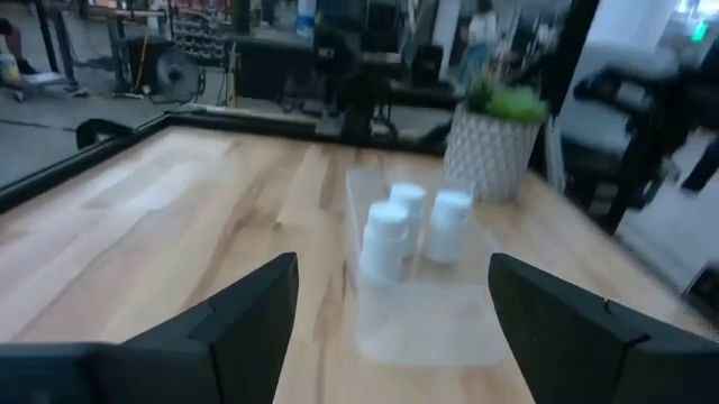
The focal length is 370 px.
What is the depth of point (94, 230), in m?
0.394
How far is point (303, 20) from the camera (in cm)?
143.9
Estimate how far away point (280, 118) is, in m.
0.817
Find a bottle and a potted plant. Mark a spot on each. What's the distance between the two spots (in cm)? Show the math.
Bottle: at (385, 228), depth ≈ 33.5 cm
Potted plant: at (502, 112), depth ≈ 59.1 cm
Difference across the image ≈ 26.9 cm
Depth difference = 59.1 - 33.5 = 25.6 cm
Total distance = √(difference across the image² + depth difference²) = √(26.9² + 25.6²) = 37.1 cm
